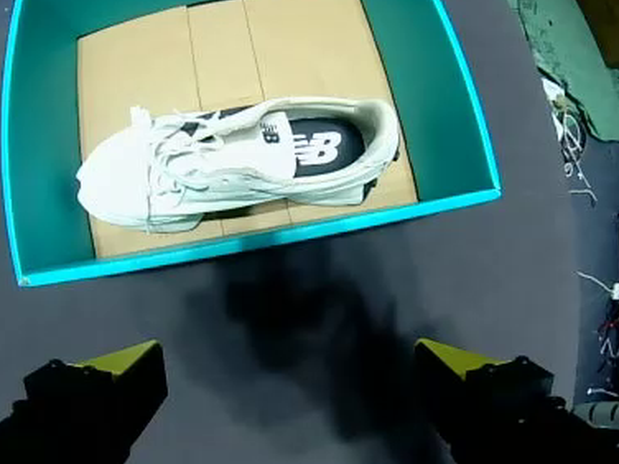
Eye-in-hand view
What's the camera depth reading for the spot at pixel (293, 296)? (in cm) Roughly is fine. 36
Who's closer to the camera, the spot at pixel (367, 214) or the spot at pixel (224, 78)? spot at pixel (367, 214)
Identify whichever of the spot at pixel (173, 440) and the spot at pixel (544, 124) lies farther from the camera. spot at pixel (544, 124)
what is distance of the spot at pixel (43, 124) to the camera
(in cm) Roughly is fine. 24
Estimate how far from the lens the spot at pixel (581, 142) is. (in cm) Roughly is fine. 131
Roughly how far is the spot at pixel (544, 124) from the spot at pixel (367, 214) in the actual scene? (in cm) Roughly is fine. 39
What's the distance between the spot at pixel (173, 440) and the spot at pixel (43, 124)? (in cm) Roughly is fine. 37
Could you work out the distance between the spot at pixel (581, 142) and the spot at pixel (224, 78)? (in cm) Roughly is fine. 178
